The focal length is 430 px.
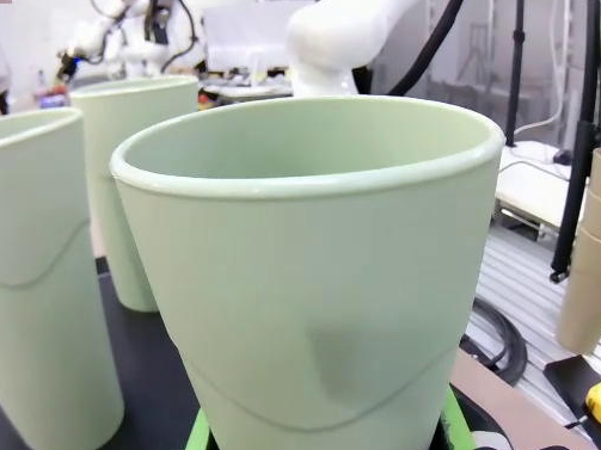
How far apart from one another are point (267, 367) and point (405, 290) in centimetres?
2.6

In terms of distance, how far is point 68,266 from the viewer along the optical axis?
6.04 inches

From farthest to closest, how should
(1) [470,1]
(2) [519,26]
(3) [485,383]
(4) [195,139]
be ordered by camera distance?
(1) [470,1], (2) [519,26], (3) [485,383], (4) [195,139]

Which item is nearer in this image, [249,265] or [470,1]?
[249,265]

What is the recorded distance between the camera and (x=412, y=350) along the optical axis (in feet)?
0.236

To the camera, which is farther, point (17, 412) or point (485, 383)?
point (485, 383)

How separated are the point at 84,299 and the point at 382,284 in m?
0.148

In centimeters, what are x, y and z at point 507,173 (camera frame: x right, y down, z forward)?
(47.5, -12.4, 92.2)

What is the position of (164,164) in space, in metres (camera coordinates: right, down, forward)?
(-0.032, -0.014, 0.097)

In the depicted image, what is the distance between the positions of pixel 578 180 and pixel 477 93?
2.802m

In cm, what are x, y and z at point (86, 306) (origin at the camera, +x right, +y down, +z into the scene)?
(-9.2, 3.4, 16.8)

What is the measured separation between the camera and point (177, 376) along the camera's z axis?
24.4cm

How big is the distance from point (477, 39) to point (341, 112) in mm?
3170

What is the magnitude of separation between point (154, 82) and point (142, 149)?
0.229 meters

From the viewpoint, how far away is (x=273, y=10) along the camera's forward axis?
1.970 meters

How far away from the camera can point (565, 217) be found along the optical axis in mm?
467

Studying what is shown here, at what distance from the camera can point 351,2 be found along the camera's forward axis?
1.902 feet

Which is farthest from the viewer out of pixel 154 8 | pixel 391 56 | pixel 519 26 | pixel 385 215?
pixel 391 56

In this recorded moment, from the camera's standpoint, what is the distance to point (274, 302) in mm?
62

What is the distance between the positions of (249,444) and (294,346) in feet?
0.121

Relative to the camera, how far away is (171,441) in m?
0.198

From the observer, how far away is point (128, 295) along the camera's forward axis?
29.7cm

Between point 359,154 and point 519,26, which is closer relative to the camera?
point 359,154
